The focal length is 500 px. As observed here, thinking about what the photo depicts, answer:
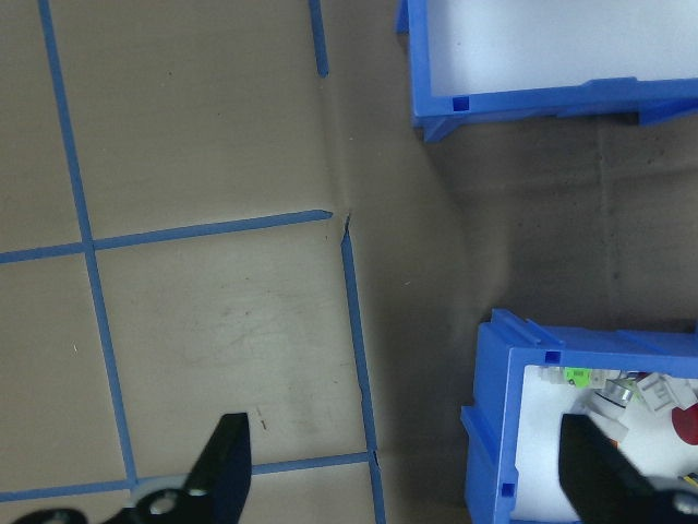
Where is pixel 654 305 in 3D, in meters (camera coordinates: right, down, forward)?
(0.279, 0.039, 0.467)

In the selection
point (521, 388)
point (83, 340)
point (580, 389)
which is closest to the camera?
point (521, 388)

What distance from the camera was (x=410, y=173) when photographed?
459 millimetres

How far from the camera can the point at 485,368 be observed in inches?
16.83

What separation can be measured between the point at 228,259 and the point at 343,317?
0.121 meters

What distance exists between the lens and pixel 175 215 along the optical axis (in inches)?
18.51

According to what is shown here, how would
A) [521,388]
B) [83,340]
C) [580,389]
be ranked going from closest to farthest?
1. [521,388]
2. [580,389]
3. [83,340]

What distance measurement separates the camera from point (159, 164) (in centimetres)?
46.5

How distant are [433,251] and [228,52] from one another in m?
0.257

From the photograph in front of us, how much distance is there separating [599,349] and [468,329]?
145 millimetres

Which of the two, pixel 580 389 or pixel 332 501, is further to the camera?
pixel 332 501

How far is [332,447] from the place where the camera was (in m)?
0.492

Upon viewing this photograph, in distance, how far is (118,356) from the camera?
0.488 metres

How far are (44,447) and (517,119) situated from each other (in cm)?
55.3

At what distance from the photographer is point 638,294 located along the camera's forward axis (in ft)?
1.528

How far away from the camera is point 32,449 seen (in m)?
0.502

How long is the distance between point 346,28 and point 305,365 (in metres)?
0.310

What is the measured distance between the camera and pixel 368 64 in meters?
0.449

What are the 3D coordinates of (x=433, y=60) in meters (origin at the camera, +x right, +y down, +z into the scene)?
(0.069, -0.175, 0.438)

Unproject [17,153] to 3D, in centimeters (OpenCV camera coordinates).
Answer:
(-31.2, -10.1, 46.7)

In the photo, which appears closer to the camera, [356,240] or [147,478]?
[356,240]

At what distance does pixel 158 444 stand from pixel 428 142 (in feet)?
1.279
